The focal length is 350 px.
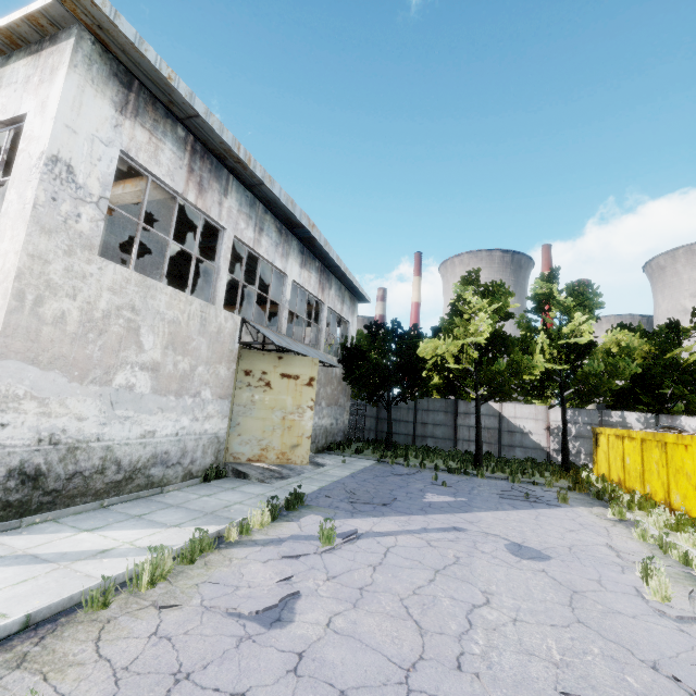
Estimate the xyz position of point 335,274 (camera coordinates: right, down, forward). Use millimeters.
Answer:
(-723, -4242, 20109)

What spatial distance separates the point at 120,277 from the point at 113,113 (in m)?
3.67

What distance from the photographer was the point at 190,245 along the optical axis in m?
18.1

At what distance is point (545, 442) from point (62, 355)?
994 inches

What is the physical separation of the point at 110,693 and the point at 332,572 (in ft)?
10.4

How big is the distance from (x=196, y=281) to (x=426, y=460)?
18.6 meters

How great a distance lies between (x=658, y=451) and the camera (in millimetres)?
12125

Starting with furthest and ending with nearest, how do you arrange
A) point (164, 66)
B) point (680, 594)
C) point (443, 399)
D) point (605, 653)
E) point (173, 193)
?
point (443, 399) > point (173, 193) > point (164, 66) > point (680, 594) > point (605, 653)

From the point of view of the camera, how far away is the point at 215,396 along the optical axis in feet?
36.7

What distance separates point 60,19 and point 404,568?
12560mm

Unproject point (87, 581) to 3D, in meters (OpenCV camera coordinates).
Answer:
(-3.52, 3.16, 4.71)

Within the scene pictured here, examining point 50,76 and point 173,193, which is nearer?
point 50,76

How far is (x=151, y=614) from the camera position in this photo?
4125 mm

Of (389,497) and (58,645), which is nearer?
(58,645)

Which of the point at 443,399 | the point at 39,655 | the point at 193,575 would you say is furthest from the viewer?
the point at 443,399

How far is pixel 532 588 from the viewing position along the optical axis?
18.3 ft

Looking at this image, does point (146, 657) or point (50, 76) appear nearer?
point (146, 657)

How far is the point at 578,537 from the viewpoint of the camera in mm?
8328

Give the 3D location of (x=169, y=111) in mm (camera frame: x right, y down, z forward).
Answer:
(-4783, -6324, 9305)

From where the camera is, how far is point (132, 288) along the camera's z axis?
839cm

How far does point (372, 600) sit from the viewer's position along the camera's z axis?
15.9 feet

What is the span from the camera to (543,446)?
22.8 m

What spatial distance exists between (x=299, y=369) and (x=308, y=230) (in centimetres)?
656
